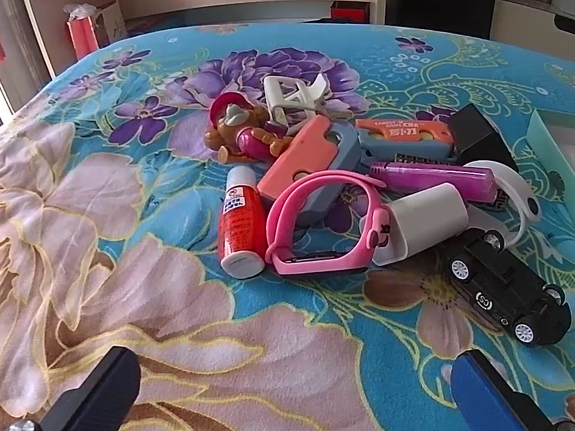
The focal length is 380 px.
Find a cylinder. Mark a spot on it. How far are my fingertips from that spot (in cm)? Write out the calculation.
Where the fingertips would meet: pixel (292, 338), depth ≈ 13.1 cm
Cylinder: pixel (427, 222), depth ≈ 16.8 cm
Forward = object depth − fingertip depth = 16.8 − 13.1 = 3.7 cm
Right of the fingertips ≈ 6.3 cm
Down from the fingertips ≈ -4.3 cm
Straight-line distance = √(forward² + right² + down²) = √(3.7² + 6.3² + (-4.3)²) = 8.5 cm
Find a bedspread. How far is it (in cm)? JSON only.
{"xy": [55, 238], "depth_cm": 21.9}
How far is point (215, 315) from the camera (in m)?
0.18
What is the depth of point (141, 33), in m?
1.28
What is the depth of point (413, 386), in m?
0.15
